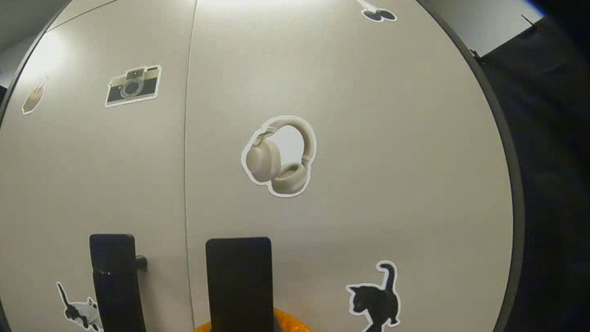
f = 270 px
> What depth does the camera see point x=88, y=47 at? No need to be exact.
Approx. 7 in.
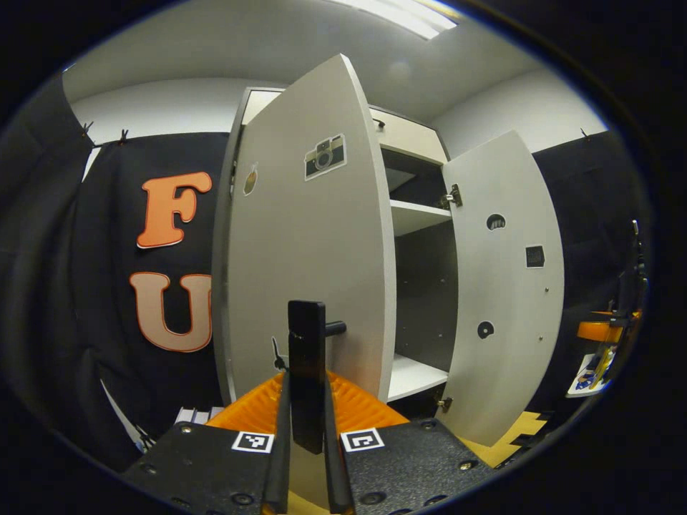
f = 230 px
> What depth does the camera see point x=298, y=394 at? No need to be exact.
Approx. 4 in.
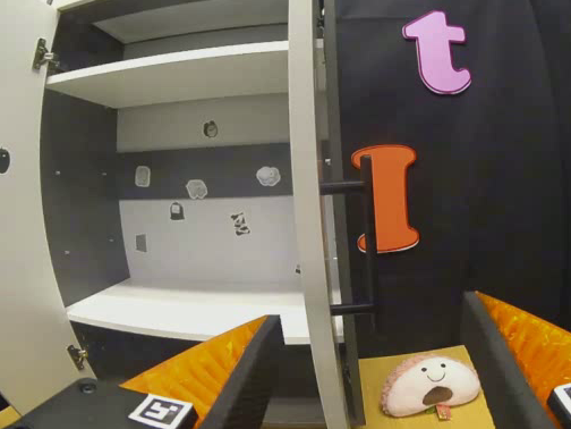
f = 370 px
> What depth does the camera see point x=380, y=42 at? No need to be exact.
Approx. 36 in.
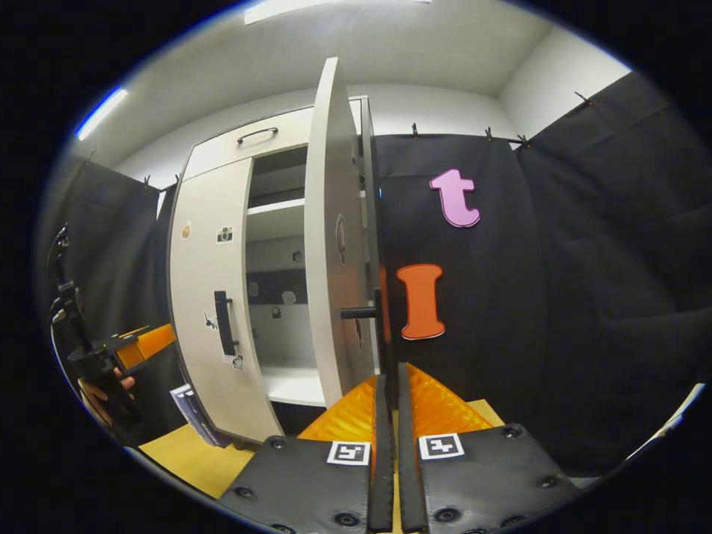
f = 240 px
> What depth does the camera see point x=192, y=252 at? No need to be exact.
Approx. 19 in.
